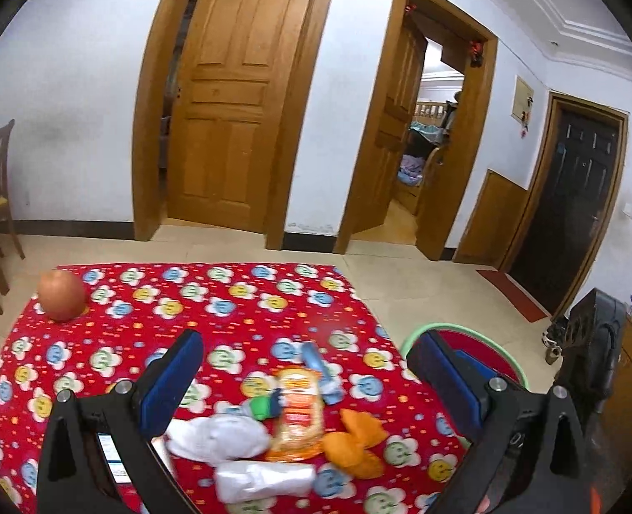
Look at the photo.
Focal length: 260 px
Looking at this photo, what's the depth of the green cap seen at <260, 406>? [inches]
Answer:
I'd estimate 7.6 inches.
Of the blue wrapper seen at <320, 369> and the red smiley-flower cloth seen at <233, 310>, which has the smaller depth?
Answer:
It's the blue wrapper.
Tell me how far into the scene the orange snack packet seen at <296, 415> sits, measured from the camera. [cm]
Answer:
Close to 19.3 centimeters.
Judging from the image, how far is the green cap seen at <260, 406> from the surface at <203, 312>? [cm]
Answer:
I get 15.8 centimeters.
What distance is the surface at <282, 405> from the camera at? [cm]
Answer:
Estimated at 19.6 centimeters.
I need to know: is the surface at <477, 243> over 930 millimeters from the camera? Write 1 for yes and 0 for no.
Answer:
1
